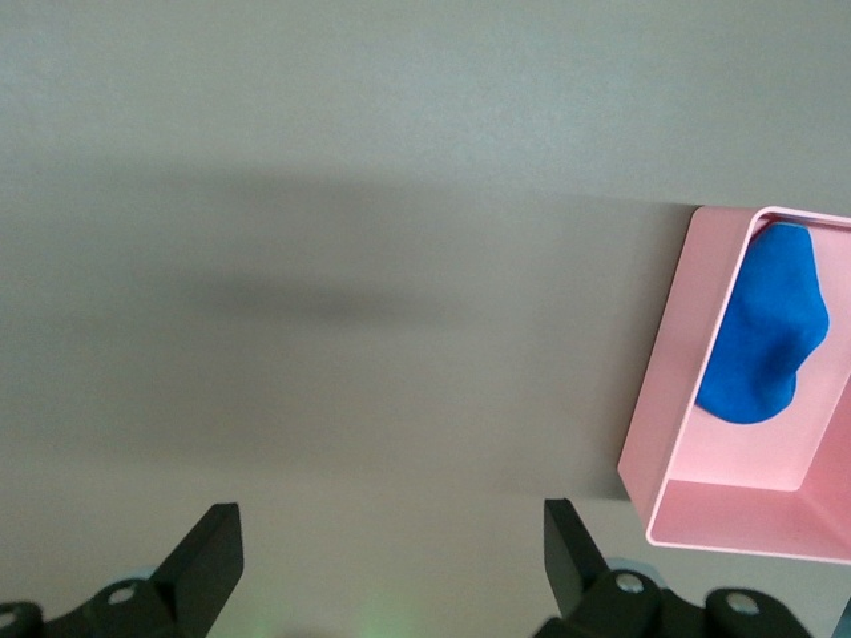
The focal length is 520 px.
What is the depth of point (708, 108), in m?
0.46
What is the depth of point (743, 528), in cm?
52.0
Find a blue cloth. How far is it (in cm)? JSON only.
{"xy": [775, 322], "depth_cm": 45.7}
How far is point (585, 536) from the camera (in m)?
0.12
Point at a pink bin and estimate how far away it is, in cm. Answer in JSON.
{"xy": [713, 484], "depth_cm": 58.2}
